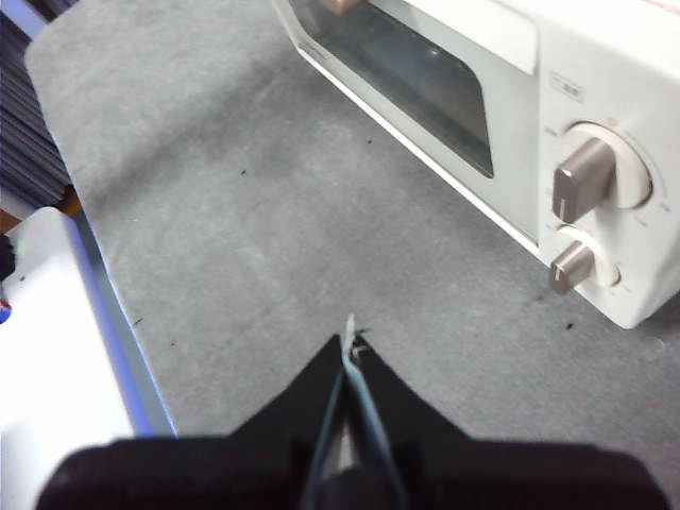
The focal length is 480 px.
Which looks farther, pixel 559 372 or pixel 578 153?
pixel 559 372

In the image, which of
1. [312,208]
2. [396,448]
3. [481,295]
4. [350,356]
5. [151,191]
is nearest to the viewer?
[396,448]

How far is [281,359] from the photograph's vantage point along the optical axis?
35.0 cm

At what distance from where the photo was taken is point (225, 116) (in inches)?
19.15

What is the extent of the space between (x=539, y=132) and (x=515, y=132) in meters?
0.02

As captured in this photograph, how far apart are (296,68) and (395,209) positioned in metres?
0.21

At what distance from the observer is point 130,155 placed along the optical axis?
1.664ft

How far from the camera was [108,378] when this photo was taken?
1.291 feet

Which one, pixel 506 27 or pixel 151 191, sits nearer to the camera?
pixel 506 27

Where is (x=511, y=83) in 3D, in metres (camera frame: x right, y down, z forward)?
(0.062, -0.065, 0.184)

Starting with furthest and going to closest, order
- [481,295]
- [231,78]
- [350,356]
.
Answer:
1. [231,78]
2. [481,295]
3. [350,356]

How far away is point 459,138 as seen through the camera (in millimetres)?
279

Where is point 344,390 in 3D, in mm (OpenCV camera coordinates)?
(-1, 32, 111)

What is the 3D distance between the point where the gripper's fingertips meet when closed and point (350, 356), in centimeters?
2.1

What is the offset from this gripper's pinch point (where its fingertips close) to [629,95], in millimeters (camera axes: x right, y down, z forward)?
(79, -71, 2)

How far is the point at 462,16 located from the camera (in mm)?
179

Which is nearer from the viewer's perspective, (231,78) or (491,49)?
(491,49)

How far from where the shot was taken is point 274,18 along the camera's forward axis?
53.2cm

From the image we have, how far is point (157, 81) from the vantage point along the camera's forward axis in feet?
1.80

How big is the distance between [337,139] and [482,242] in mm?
165

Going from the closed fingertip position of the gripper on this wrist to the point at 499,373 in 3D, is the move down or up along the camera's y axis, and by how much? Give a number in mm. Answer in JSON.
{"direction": "down", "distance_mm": 48}

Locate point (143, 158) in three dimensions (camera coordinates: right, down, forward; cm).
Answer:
(-21.2, -9.8, 49.8)

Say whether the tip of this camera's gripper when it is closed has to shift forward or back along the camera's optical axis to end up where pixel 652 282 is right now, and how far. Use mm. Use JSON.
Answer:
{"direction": "forward", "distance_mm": 63}

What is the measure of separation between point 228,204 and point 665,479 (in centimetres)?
36.7

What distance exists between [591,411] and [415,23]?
0.23m

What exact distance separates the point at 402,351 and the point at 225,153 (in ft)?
0.87

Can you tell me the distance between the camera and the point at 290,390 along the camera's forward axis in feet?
0.31
